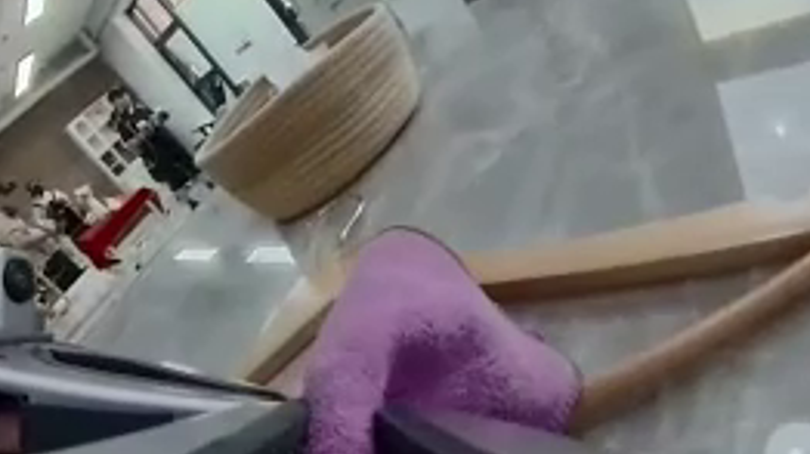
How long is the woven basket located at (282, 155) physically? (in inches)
approximately 7.7 inches
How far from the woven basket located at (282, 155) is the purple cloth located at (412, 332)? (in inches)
approximately 10.3 inches
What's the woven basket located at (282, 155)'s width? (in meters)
approximately 0.085 meters
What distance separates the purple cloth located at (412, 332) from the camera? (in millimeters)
approximately 109 millimeters
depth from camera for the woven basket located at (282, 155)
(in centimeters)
approximately 35.6 centimeters
